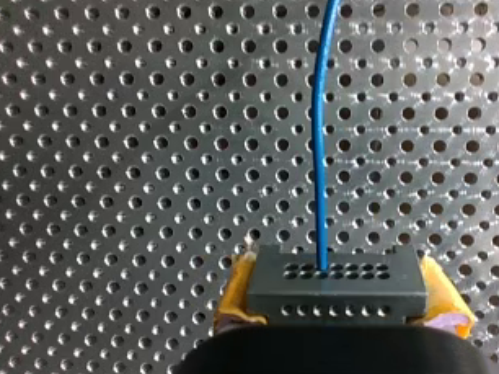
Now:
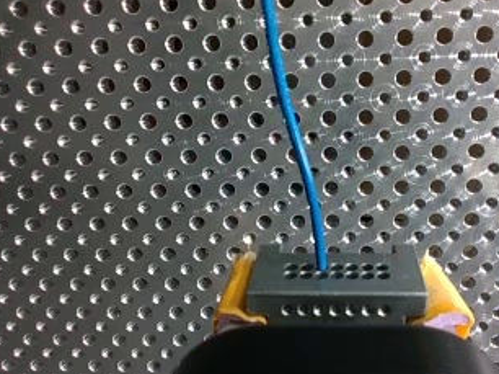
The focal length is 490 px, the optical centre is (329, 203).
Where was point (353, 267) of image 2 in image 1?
on the gripper
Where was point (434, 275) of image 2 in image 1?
on the gripper
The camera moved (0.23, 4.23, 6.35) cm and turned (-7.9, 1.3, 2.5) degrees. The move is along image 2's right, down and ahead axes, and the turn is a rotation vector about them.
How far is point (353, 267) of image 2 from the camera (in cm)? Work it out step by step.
Same point in image 1: it moves with the camera, so can't triangulate
Depth: about 11.9 cm
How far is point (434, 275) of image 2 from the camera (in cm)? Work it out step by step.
Same point in image 1: it moves with the camera, so can't triangulate
Depth: about 12.5 cm
